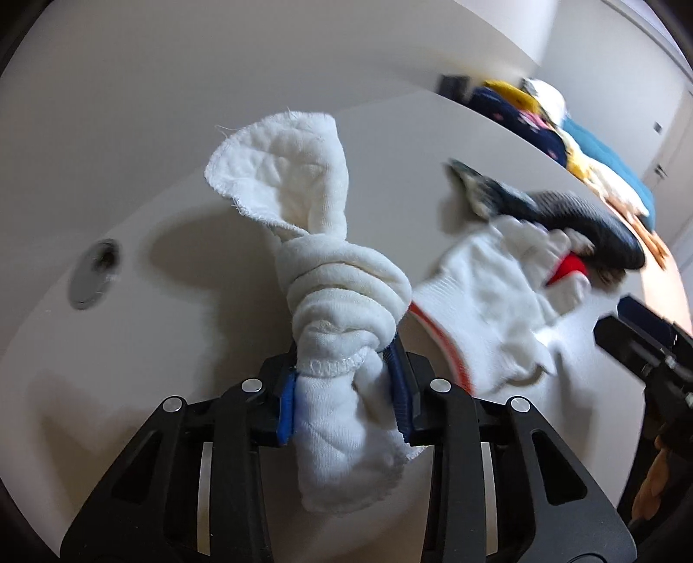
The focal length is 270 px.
The knotted white sock near <338, 277> sits 9.8 centimetres from the camera.
The straight-line distance between point <466, 309> and the knotted white sock near <338, 277> is 9.0 centimetres.
The z-distance from the camera to point <358, 343> is 8.8 centimetres.
In camera coordinates, point <466, 309> has a depth of 14.6 centimetres.
